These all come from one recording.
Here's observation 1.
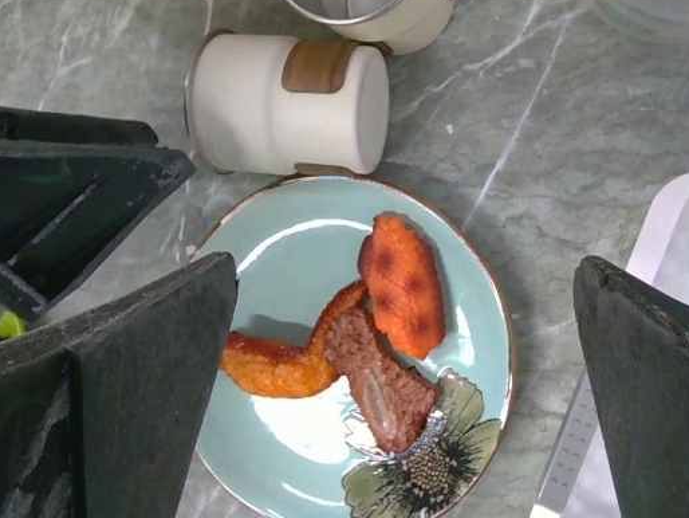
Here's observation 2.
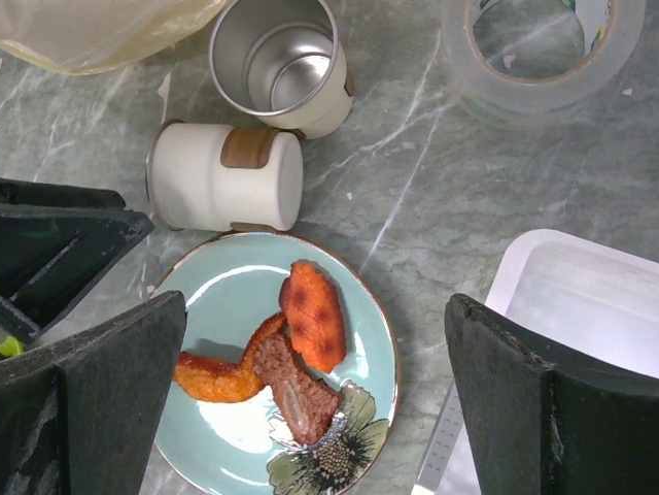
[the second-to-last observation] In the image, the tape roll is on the right.
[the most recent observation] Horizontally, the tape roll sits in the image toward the right.
